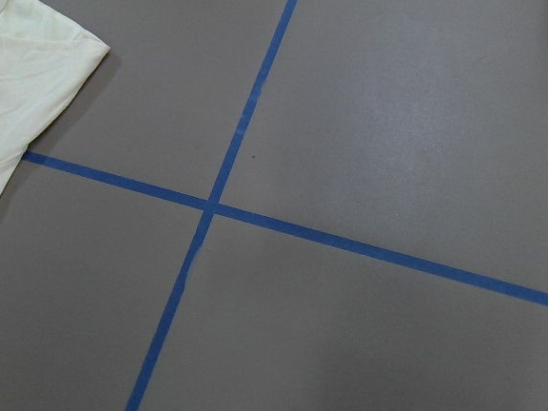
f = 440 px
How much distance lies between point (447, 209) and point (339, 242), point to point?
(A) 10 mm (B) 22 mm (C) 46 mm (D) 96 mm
(D) 96 mm

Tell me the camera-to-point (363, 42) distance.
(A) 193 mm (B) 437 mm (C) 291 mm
(B) 437 mm

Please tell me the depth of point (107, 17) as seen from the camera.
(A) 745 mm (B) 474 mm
(B) 474 mm

